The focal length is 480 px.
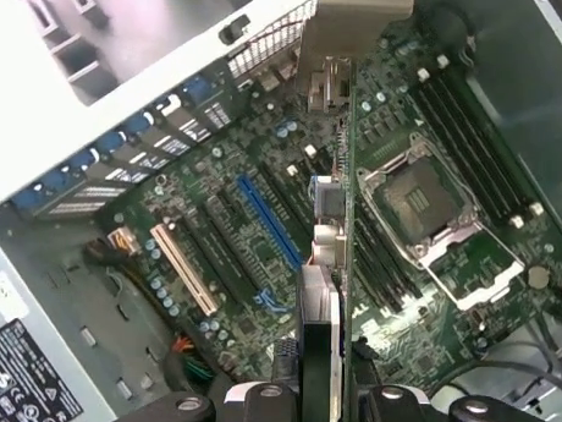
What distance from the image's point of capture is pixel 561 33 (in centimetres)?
26.0

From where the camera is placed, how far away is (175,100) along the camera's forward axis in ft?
0.981

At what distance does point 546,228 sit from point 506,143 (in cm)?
8.2

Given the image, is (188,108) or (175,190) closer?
(188,108)

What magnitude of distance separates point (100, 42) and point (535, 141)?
37.5 centimetres

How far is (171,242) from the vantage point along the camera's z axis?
1.311ft

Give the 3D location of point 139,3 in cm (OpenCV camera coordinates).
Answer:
(-12.5, -18.4, 42.6)

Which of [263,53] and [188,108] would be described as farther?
[263,53]

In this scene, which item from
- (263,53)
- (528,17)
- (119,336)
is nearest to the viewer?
(528,17)

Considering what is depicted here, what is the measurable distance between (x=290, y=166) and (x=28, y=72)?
251 mm

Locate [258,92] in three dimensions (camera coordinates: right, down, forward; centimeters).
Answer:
(-1.9, -10.0, 40.6)

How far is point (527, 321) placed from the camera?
0.412 m

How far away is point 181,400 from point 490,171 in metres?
0.373

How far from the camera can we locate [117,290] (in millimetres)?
374

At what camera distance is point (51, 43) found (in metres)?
0.417

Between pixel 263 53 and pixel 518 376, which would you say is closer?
pixel 263 53

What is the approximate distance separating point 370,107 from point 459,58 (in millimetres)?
84

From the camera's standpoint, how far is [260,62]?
0.374m

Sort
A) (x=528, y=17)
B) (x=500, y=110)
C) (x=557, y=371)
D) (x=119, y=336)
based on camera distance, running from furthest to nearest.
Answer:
(x=557, y=371), (x=500, y=110), (x=119, y=336), (x=528, y=17)

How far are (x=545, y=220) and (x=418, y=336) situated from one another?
0.494 ft

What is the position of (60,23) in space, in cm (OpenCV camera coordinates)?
(-18.7, -15.9, 41.1)

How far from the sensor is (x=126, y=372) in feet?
1.020

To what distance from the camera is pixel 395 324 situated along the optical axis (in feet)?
1.351
